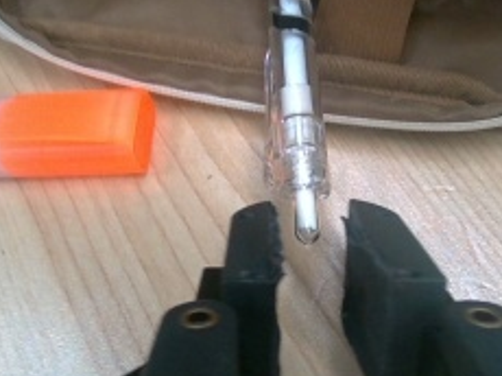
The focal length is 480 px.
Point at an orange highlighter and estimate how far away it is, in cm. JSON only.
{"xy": [75, 132], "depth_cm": 12.5}
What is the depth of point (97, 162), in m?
0.130
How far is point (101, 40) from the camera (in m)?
0.150
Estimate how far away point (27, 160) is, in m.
0.129
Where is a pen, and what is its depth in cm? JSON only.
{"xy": [295, 165], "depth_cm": 9.2}
